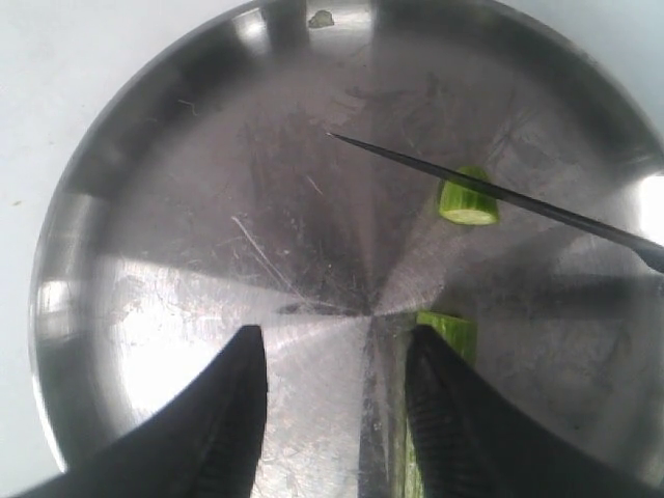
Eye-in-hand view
Q: For this image, determine the depth of the slice at [469, 198]. Answer in mm.
A: 197 mm
Q: The blade at [394, 158] is how far from the plate at [188, 260], in mm?
A: 93 mm
Q: What is the true 3D distance from point [337, 363] to the slice at [469, 198], in mm?
A: 82 mm
Q: What is the depth value of point [339, 344], in mm?
A: 201 mm
Q: Measure the tiny green scrap at [320, 19] to point [337, 273], straight line. Answer in mm.
A: 102 mm
Q: In this photo, does the plate at [188, 260] lie less than 400 mm from the point the shot was taken from? Yes or no?
A: yes
Q: What's the depth to the blade at [394, 158], in mm?
A: 209 mm
Q: Quick one: depth of the tiny green scrap at [320, 19], in mm?
A: 205 mm
